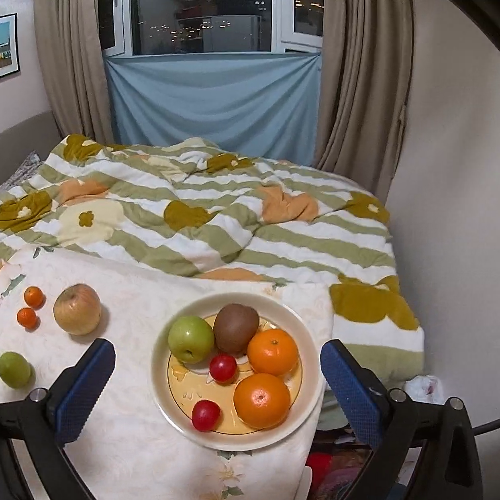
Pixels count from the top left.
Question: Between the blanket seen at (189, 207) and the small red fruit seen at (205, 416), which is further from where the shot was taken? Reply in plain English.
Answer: That's the blanket.

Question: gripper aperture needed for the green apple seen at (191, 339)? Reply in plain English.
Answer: Somewhere near 5.3 centimetres.

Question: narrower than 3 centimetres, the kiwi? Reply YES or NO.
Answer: NO

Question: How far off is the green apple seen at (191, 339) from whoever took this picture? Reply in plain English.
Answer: 25.8 centimetres, roughly.

